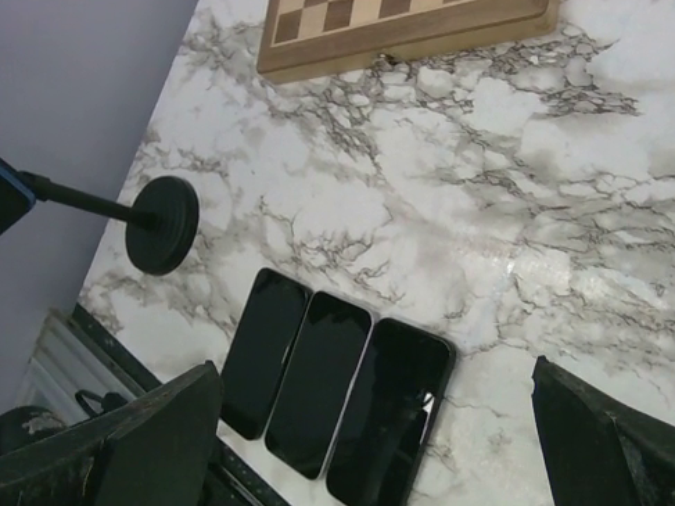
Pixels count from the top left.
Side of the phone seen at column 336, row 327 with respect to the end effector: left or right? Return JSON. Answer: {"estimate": "left"}
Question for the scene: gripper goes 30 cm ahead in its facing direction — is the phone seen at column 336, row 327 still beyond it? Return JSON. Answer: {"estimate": false}
